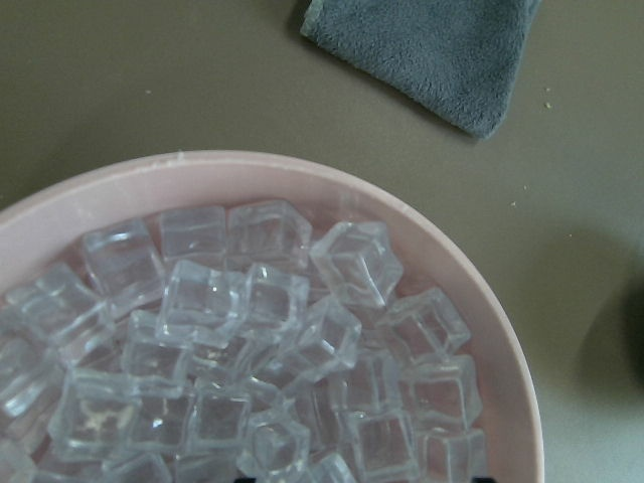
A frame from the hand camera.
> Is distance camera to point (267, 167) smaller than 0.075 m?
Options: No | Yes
No
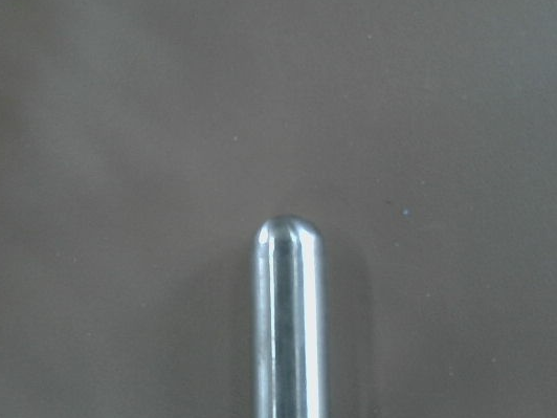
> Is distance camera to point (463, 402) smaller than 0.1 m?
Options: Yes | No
No
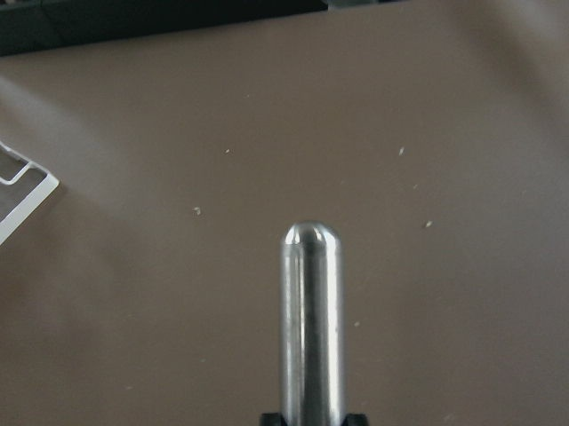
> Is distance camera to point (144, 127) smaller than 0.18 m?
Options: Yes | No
No
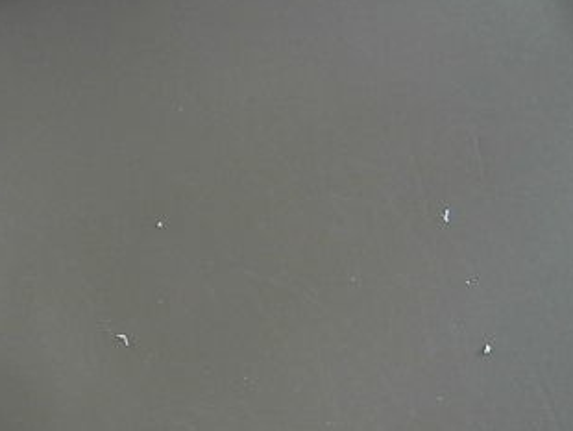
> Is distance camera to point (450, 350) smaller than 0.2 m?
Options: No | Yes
No
